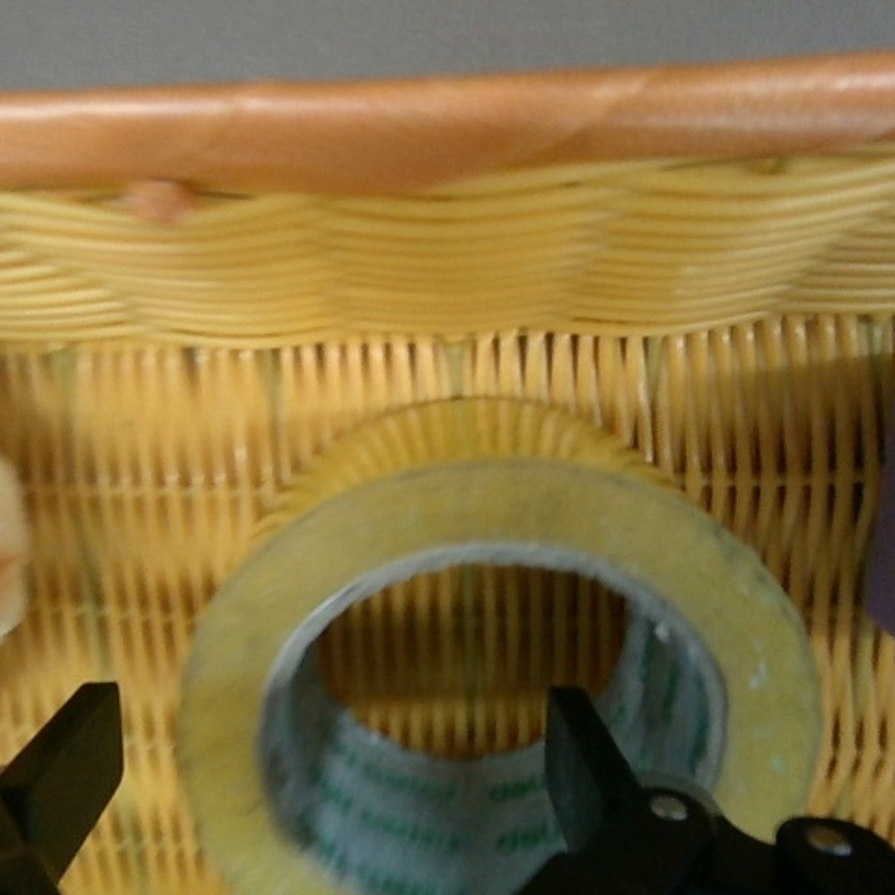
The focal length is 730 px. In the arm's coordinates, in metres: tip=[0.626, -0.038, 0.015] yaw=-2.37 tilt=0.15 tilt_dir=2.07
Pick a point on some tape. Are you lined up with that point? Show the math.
Tape: pixel (495, 618)
Going straight down, the gripper lands at: (340, 685)
Error right in the picture: about 0.039 m
Error up in the picture: about 0.018 m
Picture right, in the arm's axes = (cos(yaw), sin(yaw)) = (cos(-2.37), sin(-2.37)) = (-0.717, -0.697)
Picture up, in the arm's axes = (-sin(yaw), cos(yaw)) = (0.697, -0.717)
Move = error right * picture right + error up * picture up = 0.039 * (-0.717, -0.697) + 0.018 * (0.697, -0.717) = (-0.015, -0.040) m
Goal = tip + move = (0.626, -0.038) + (-0.015, -0.040) = (0.611, -0.078) m
Distance to move = sqrt((-0.015)^2 + (-0.040)^2) = 0.043 m
Lined up (within 0.02 m)? 0.043 >= 0.02, so no
